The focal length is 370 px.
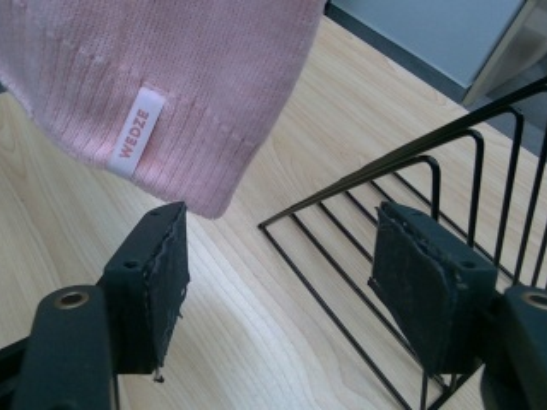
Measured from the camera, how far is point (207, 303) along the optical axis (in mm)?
292

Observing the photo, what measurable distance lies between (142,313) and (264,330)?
0.23 meters

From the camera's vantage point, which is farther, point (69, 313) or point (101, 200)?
point (101, 200)

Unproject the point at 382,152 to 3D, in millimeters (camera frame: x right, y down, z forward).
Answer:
(117, -57, 411)

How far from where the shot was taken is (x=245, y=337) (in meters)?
0.28

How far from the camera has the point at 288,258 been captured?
1.052 ft

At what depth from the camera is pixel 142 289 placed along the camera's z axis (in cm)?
7.1

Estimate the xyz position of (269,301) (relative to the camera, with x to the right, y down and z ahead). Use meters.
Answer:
(-0.004, 0.078, 0.299)

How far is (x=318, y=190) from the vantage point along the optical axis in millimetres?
370

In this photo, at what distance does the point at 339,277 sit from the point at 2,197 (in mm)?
314

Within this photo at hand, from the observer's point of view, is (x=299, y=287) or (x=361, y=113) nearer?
(x=299, y=287)

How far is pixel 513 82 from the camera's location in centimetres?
154.5

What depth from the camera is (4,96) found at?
0.40m

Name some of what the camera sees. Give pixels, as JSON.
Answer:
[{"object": "black wire rack", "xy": [445, 214]}]

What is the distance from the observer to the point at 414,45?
1.46 metres

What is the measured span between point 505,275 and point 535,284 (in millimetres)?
26

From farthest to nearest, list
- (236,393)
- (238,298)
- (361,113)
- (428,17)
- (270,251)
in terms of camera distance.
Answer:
(428,17) > (361,113) > (270,251) > (238,298) > (236,393)

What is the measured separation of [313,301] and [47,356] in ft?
0.87
